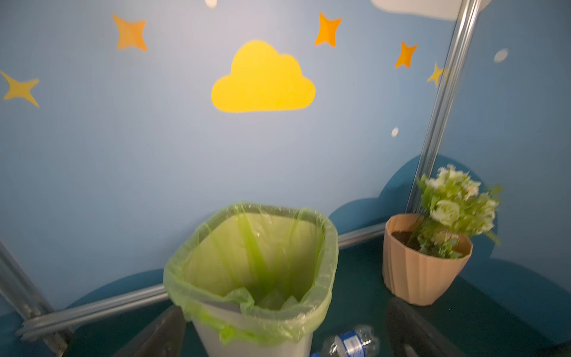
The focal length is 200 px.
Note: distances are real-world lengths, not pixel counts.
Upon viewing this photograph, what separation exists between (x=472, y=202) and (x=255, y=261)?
1.784 feet

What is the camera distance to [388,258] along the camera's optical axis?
57.6 cm

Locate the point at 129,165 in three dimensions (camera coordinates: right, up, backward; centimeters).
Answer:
(-31.9, 6.2, -42.1)

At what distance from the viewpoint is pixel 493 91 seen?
20.78 inches

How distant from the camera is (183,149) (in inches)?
17.49

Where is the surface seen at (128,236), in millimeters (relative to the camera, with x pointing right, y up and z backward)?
(-367, -87, -480)

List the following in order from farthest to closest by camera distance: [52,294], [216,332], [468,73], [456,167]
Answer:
[456,167] → [468,73] → [52,294] → [216,332]

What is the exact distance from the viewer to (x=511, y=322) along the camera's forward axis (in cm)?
54.1

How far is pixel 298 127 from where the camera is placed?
1.686 feet

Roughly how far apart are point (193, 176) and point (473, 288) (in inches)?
35.21

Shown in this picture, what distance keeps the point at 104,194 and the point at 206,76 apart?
1.038ft

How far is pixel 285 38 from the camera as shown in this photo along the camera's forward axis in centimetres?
42.4

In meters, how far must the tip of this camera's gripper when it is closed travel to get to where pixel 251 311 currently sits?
0.171

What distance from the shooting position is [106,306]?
0.498 meters

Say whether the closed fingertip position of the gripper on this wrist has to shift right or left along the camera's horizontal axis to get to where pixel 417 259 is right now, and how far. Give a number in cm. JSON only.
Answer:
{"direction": "right", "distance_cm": 33.9}

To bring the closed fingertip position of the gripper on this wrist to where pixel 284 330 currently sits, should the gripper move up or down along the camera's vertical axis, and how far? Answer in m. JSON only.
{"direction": "down", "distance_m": 0.092}

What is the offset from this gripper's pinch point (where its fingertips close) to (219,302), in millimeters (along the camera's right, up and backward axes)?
(-77, -74, -161)

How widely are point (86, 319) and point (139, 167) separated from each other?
0.376 m

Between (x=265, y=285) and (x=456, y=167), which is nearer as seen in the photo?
(x=265, y=285)

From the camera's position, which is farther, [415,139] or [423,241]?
[415,139]

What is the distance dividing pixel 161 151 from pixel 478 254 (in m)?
0.932

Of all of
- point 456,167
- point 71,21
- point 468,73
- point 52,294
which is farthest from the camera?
point 456,167

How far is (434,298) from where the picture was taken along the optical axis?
21.83 inches

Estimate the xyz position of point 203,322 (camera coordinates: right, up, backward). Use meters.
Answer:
(-0.107, -0.159, -0.273)

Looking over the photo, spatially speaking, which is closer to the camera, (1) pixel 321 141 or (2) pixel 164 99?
(2) pixel 164 99

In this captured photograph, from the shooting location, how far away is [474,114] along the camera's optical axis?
57.0 centimetres

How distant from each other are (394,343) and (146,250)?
0.582 metres
